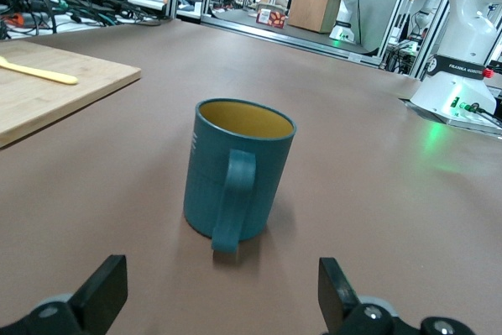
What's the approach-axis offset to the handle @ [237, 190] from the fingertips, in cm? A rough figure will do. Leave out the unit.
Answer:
5
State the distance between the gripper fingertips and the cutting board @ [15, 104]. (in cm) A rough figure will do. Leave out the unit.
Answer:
33
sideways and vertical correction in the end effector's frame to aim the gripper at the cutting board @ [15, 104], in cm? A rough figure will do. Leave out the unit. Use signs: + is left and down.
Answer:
25, -8
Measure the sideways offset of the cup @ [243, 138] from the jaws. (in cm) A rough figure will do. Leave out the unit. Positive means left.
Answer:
-1
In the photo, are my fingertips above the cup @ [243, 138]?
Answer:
no
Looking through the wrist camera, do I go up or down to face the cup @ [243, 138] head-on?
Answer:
up
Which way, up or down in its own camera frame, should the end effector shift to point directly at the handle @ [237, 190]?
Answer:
up
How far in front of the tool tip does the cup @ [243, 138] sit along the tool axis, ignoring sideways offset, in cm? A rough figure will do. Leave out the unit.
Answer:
7
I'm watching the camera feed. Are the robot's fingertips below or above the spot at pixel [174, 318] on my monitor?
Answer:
above
